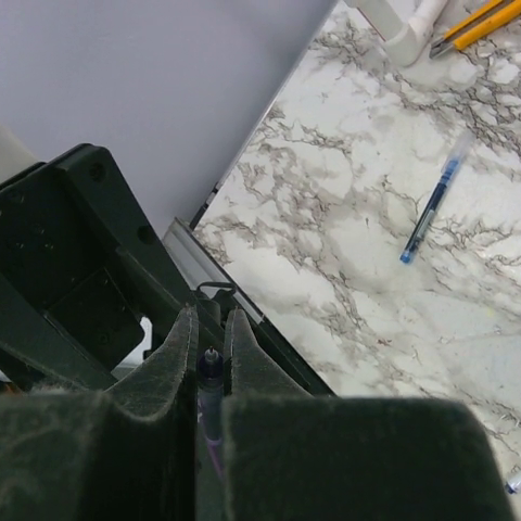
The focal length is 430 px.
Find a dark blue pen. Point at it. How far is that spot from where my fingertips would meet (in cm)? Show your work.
Where the fingertips would meet: at (220, 319), depth: about 14.9 cm
Dark blue pen: at (456, 157), depth: about 42.6 cm
Ahead = object depth - fingertip depth = 42.6 - 14.9 = 27.7 cm
Right of the fingertips: about 22.8 cm
Down from the fingertips: about -12.6 cm
Straight-line distance = sqrt(ahead^2 + right^2 + down^2) = sqrt(27.7^2 + 22.8^2 + (-12.6)^2) = 38.0 cm
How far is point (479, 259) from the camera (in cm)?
38.6
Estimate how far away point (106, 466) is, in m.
0.04
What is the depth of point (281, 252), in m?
0.55
